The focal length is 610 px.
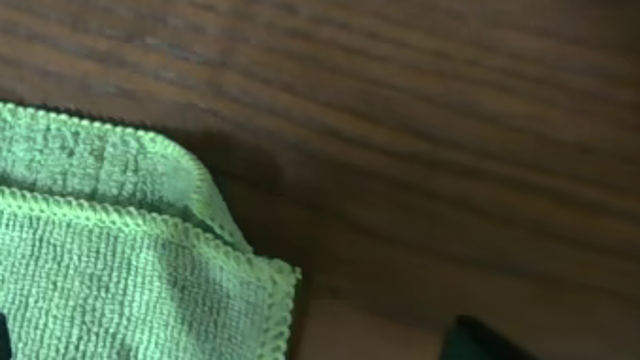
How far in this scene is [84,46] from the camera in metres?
0.145

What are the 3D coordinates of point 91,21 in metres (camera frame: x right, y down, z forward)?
(-0.057, -0.040, 0.145)

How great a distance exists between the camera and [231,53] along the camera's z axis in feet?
0.483

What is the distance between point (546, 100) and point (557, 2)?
2.4 cm

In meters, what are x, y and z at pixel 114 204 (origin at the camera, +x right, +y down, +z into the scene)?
(-0.048, 0.006, 0.139)

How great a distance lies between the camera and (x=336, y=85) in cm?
14.8

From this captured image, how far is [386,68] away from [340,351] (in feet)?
0.218

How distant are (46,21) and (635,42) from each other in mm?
142

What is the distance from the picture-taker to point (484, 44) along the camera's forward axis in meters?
0.151

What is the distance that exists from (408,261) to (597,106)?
0.185 ft

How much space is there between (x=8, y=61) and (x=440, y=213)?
0.112m

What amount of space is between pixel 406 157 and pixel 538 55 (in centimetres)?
3.9

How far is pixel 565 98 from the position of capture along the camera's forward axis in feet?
0.497

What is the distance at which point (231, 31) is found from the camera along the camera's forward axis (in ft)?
0.485

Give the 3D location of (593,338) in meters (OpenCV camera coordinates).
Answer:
(0.059, 0.034, 0.147)

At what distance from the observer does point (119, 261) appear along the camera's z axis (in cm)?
13.8

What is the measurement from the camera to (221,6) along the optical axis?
14.8cm

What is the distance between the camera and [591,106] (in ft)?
0.497
